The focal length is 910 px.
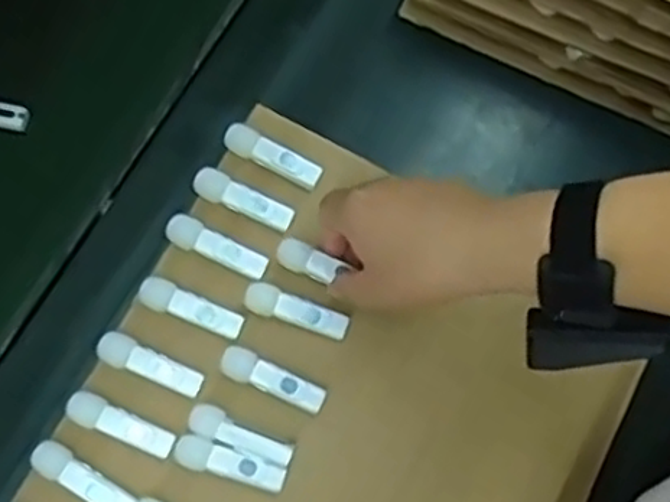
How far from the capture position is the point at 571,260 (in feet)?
1.39

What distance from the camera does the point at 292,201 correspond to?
22.88 inches

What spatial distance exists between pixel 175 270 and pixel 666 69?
1.168ft

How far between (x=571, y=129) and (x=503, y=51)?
0.247 ft

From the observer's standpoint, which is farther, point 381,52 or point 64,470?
point 381,52

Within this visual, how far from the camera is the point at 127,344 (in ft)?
1.76

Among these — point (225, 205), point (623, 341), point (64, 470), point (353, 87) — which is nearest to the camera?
point (623, 341)

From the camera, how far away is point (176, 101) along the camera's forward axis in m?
0.65

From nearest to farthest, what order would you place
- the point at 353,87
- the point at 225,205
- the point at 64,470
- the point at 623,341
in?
the point at 623,341 → the point at 64,470 → the point at 225,205 → the point at 353,87

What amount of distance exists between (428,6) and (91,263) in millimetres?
299

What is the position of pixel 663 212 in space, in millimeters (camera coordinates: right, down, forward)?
(147, -17, 409)

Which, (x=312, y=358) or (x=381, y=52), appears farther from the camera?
(x=381, y=52)

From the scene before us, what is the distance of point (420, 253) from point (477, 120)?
21.4 cm

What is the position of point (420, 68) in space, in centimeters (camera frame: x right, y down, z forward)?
(6.4, -13.5, 67.6)

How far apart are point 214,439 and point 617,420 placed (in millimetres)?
232

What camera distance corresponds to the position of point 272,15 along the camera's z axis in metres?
0.68

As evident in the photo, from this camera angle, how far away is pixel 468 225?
457 mm

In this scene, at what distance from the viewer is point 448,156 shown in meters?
0.65

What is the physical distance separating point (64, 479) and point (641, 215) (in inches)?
13.46

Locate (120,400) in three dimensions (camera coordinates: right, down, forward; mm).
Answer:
(-126, 88, 532)

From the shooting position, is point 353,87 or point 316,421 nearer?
point 316,421

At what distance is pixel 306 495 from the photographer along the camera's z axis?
0.54m

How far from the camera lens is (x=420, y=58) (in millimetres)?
681
